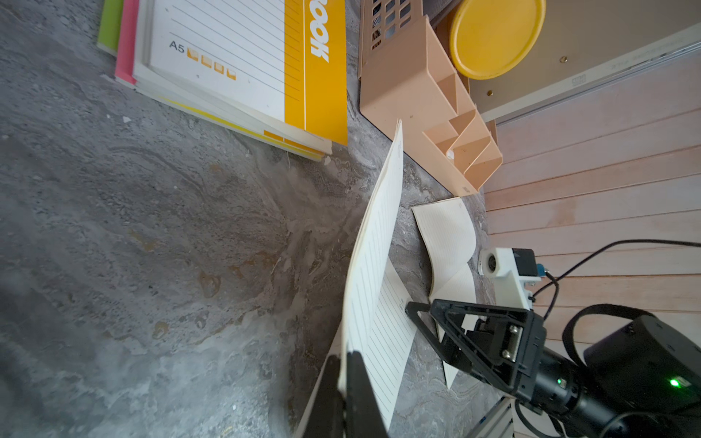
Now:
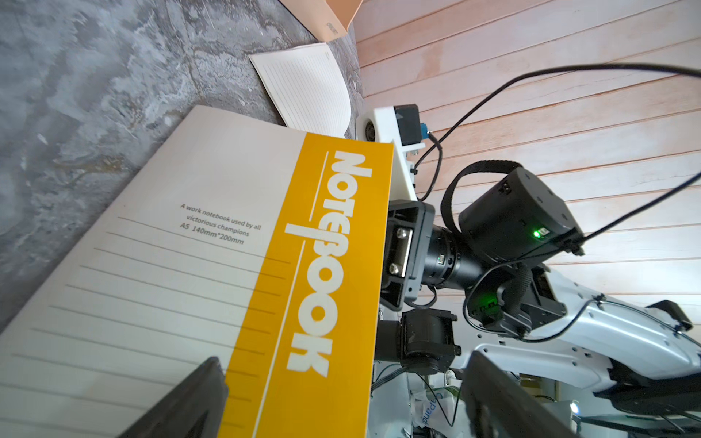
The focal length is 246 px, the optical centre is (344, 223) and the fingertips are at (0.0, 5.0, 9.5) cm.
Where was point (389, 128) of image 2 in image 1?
[508, 262]
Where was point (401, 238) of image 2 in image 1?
[513, 333]
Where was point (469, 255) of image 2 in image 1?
[600, 396]
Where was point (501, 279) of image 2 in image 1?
[646, 436]
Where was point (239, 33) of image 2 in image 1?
[408, 196]
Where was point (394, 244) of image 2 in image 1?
[507, 336]
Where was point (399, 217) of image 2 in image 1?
[512, 317]
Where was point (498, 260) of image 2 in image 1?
[634, 405]
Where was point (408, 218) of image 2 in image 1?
[519, 319]
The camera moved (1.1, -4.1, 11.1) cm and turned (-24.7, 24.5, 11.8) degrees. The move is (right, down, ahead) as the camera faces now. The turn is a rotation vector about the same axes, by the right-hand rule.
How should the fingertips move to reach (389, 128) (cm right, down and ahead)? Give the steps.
Match in image 1: (508, 262)
Lens distortion: small
Corrected for the turn = (508, 262) rotated by (24.7, -24.5, -11.8) degrees = (381, 135)
Disparity in x = 381 - 389 = -8 px, too small to triangulate
Depth by eye ≈ 19.4 cm
Right of the camera ≈ 3.6 cm
Down from the camera ≈ -7.0 cm
Offset = (right, down, depth) - fingertips = (3.6, -7.0, 19.4) - (0.0, 5.0, 9.5) = (3.6, -12.0, 9.9) cm
Would the fingertips close on that exact spot? no
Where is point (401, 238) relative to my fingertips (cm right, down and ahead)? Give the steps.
Match in image 1: (513, 333)
Lens distortion: small, but non-square pixels can throw off triangulation
Depth by eye ≈ 15.5 cm
Right of the camera = (x - centre x) · depth / focal length = (401 - 344) · 15.5 / 246 = 3.6 cm
Down from the camera = (y - centre y) · depth / focal length = (238 - 223) · 15.5 / 246 = 0.9 cm
Offset = (right, down, depth) - fingertips = (3.6, 0.9, 15.5) - (0.0, 5.0, 9.5) = (3.6, -4.1, 6.0) cm
Would the fingertips close on that exact spot? no
